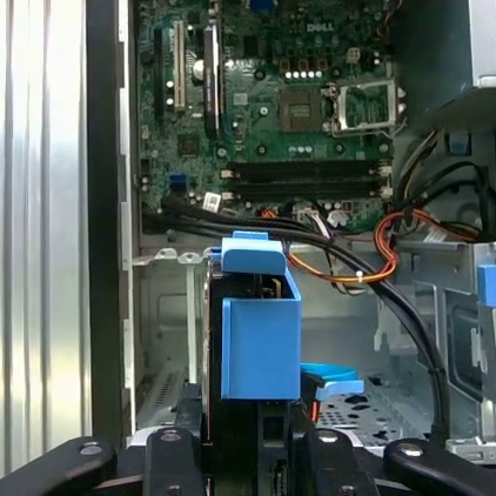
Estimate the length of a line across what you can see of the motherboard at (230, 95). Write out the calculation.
Actual size: about 24.7 cm
Edge pixels: (139, 86), (396, 112)
Size in the image = sqrt((396 - 139)^2 + (112 - 86)^2) = 258 px
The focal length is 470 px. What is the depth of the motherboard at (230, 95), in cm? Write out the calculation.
Distance from the camera = focal length * actual size / size in the image = 470 * 24.7 / 258 = 45.0 cm
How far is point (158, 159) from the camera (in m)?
0.456
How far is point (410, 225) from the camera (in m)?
0.408
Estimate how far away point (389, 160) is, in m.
0.442
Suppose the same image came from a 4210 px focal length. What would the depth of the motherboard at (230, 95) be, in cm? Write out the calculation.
Distance from the camera = focal length * actual size / size in the image = 4210 * 24.7 / 258 = 403.1 cm
